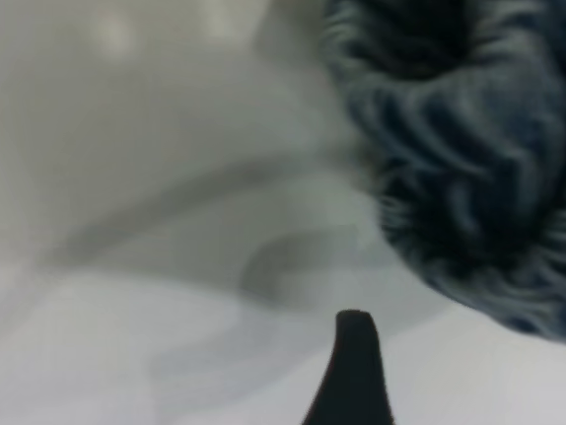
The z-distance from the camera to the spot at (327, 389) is 0.095 m.
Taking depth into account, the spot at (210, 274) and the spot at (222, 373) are 0.025 m apart.
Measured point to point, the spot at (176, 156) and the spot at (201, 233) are 0.017 m apart.
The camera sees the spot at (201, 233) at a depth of 0.126 m.
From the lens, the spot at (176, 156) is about 0.119 m away.
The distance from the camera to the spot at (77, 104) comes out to 0.110 m.
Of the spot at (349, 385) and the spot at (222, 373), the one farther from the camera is the spot at (222, 373).
